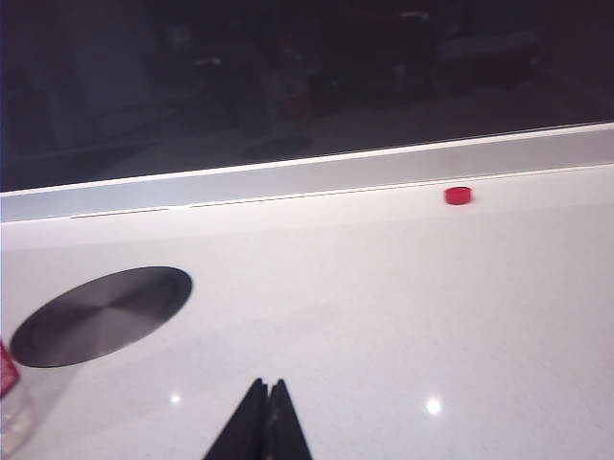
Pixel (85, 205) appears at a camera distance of 750 millimetres.
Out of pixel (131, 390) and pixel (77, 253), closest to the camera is pixel (131, 390).
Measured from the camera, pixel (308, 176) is 650 millimetres away.
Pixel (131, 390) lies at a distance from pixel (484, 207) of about 411 millimetres.
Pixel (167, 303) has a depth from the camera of 421 millimetres.
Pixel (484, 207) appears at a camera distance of 513 millimetres.
